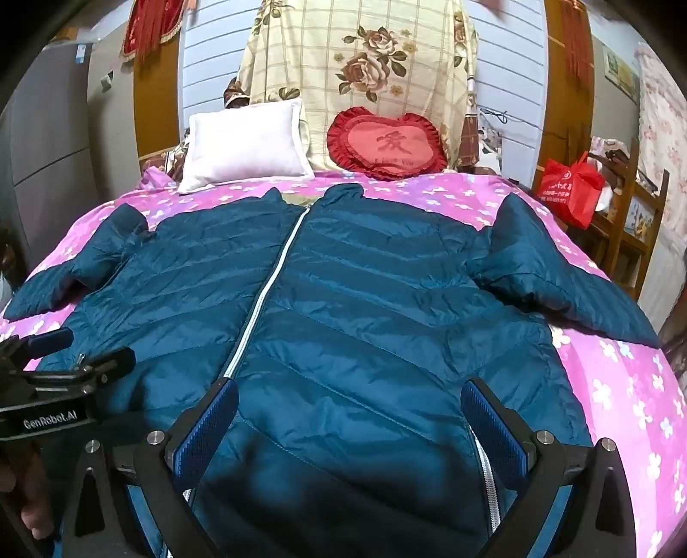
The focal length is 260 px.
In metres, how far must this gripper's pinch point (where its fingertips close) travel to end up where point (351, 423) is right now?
0.039

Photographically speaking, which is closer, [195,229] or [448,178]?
[195,229]

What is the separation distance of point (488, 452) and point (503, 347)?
0.465 ft

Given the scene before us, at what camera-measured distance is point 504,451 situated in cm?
6.5

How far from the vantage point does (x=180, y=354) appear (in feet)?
0.583

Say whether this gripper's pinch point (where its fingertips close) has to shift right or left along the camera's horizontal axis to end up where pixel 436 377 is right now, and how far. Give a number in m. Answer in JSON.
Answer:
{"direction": "right", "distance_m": 0.064}

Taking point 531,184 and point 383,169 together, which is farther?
point 531,184

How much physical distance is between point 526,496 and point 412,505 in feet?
0.298

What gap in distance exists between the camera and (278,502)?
0.349ft

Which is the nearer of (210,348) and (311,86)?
(210,348)

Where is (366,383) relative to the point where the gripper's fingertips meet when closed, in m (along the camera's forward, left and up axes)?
(0.038, -0.013, -0.014)

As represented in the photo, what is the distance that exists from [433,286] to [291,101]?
0.925 metres

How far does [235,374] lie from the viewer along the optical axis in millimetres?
174

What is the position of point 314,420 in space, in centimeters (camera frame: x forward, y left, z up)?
(14.8, 1.8, -6.9)

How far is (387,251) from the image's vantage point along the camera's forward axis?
325mm

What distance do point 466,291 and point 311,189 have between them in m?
0.485

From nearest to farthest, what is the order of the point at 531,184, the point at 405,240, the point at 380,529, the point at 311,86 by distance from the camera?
the point at 380,529 < the point at 405,240 < the point at 311,86 < the point at 531,184

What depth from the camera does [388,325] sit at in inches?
8.20

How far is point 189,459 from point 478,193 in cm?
86.7

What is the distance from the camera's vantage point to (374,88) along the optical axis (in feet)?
2.533

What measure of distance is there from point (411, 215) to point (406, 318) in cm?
24.0

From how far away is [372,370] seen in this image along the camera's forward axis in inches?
6.87

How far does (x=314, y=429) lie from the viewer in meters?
0.144

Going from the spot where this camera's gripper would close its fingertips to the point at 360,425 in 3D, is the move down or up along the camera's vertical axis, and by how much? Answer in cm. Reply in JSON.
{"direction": "down", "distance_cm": 3.5}

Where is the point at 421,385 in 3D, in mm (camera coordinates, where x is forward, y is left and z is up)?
(167, -51, -54)

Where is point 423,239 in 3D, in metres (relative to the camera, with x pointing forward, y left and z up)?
(0.355, -0.110, 0.093)

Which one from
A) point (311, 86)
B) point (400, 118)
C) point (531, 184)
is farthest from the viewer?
point (531, 184)
